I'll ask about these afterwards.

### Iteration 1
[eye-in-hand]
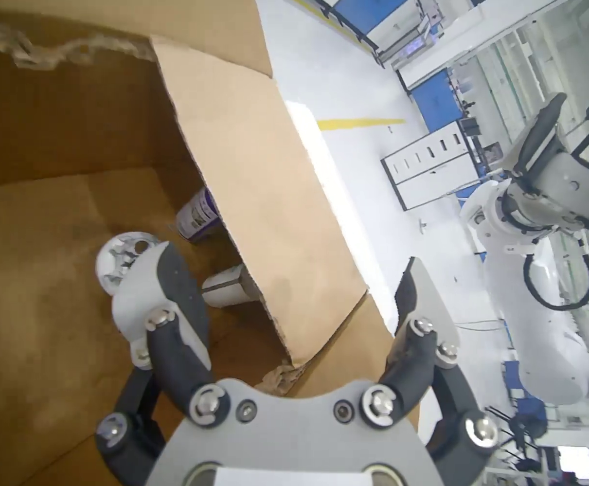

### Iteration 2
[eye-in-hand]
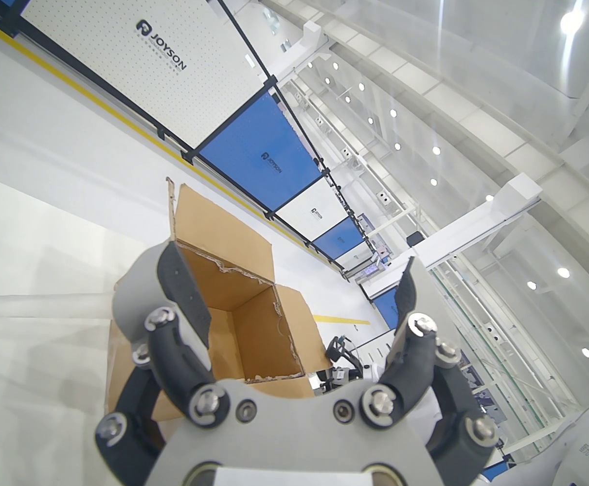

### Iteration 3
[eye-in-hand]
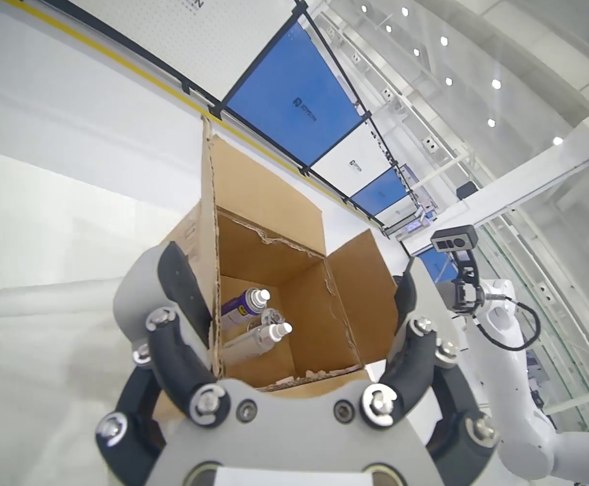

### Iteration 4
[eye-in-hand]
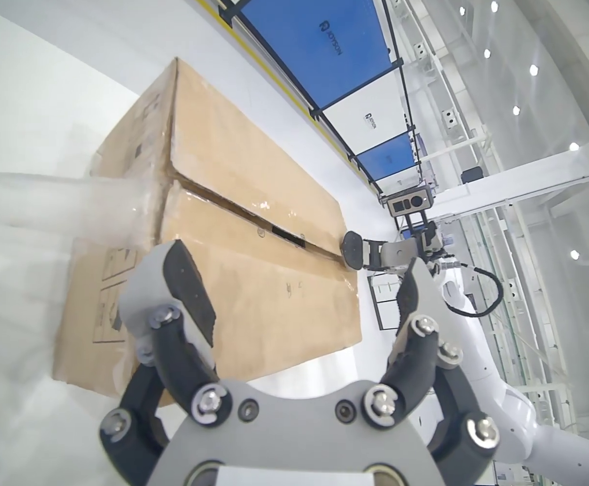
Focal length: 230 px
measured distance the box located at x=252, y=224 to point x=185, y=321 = 0.13 meters.
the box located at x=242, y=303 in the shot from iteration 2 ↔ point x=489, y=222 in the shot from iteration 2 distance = 4.91 meters.
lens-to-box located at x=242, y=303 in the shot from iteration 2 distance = 0.62 meters.
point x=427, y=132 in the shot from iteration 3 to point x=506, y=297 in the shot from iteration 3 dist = 6.18 meters.
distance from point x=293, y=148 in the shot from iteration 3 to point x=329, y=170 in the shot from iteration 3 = 0.73 meters.
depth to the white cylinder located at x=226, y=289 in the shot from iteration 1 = 0.23 meters.
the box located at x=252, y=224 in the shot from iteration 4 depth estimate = 0.20 meters.
